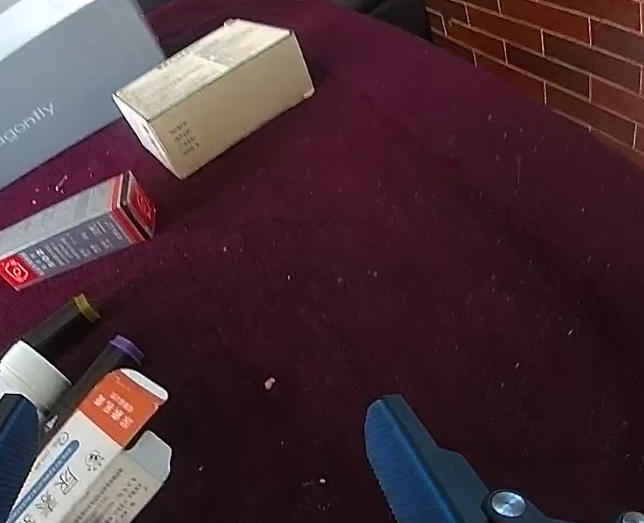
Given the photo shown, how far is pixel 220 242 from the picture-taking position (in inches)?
9.00

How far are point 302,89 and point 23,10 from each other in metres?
0.339

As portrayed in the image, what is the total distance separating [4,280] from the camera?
0.860 ft

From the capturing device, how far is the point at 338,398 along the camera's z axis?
16.1 cm

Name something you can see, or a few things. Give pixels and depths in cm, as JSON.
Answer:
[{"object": "maroon-covered desk", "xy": [468, 267], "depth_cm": 18.1}]

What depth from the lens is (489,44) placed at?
0.907 meters

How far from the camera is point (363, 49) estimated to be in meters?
0.312

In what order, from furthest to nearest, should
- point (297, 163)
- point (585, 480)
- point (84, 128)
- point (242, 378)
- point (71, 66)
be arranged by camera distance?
point (84, 128), point (71, 66), point (297, 163), point (242, 378), point (585, 480)

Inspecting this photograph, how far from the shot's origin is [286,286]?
20.0 centimetres

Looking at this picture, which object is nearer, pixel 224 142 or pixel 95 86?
pixel 224 142

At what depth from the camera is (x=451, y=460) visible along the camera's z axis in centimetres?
9.1

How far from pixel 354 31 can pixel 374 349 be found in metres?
0.255

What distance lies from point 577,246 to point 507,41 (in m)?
0.843

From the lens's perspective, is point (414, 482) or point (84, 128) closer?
point (414, 482)

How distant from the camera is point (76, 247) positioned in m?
0.239

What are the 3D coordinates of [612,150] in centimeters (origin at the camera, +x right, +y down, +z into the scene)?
(13.5, -4.9, 19.6)

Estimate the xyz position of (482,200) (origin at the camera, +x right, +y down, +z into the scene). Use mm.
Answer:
(68, -25, 200)

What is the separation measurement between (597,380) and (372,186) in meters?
0.129
